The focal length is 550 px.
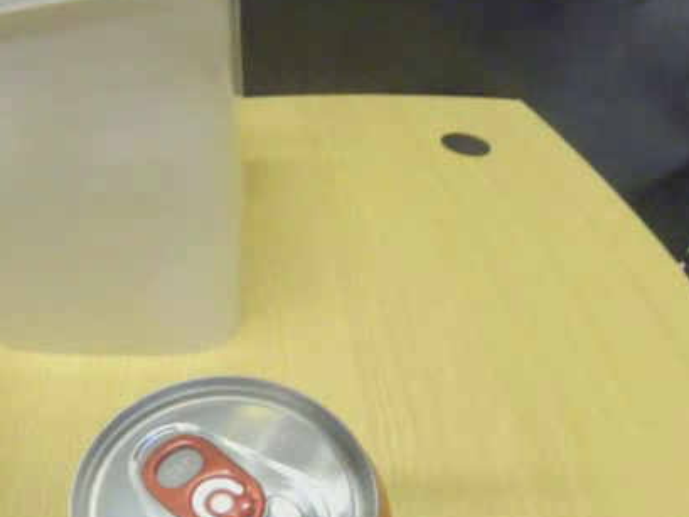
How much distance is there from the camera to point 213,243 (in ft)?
0.910

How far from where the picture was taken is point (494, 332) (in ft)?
1.163

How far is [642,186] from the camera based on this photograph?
713 millimetres

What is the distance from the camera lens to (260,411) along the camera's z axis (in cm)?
11.3

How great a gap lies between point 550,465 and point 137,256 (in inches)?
10.51

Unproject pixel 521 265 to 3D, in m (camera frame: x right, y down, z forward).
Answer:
(0.141, 0.004, 0.414)

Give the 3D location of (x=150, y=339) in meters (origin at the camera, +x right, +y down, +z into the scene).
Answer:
(-0.118, 0.056, 0.312)

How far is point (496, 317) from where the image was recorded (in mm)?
367

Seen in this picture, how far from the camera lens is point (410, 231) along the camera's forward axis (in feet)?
1.434

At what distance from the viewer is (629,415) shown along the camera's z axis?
304mm

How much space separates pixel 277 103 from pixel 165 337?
40.9cm

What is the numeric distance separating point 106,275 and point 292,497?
0.215 meters

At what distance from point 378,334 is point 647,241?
0.300 m

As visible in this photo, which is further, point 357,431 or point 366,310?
point 366,310

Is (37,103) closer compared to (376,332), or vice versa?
(37,103)

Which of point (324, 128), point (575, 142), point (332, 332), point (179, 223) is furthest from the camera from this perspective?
point (575, 142)

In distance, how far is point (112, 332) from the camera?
1.000ft

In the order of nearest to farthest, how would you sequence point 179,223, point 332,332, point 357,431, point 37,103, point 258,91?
point 37,103, point 179,223, point 357,431, point 332,332, point 258,91

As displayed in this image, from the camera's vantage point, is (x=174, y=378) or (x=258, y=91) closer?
(x=174, y=378)

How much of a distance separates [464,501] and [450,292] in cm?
17.3

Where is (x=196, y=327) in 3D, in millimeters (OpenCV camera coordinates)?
(-88, 47, 313)

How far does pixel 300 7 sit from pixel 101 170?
43.2cm

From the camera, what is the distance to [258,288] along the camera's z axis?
0.374 metres
